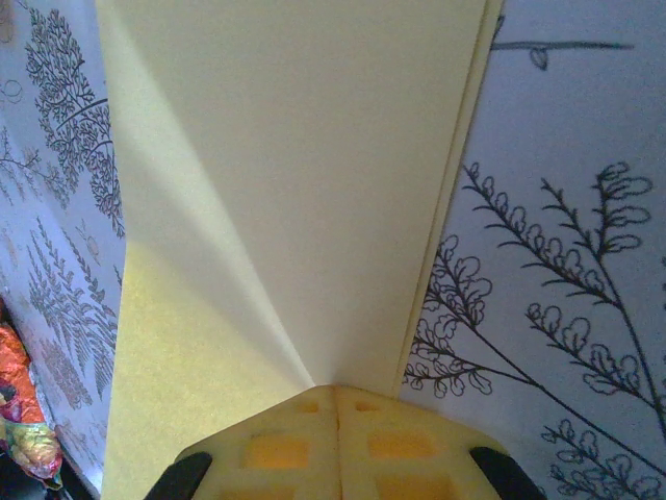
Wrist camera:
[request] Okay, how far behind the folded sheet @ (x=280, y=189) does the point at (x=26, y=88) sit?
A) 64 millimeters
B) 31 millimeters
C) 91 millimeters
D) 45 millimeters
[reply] A
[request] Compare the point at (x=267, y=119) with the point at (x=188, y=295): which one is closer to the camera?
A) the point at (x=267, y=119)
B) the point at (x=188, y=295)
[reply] A
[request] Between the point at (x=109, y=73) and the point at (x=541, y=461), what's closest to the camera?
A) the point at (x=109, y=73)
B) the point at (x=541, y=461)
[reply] B
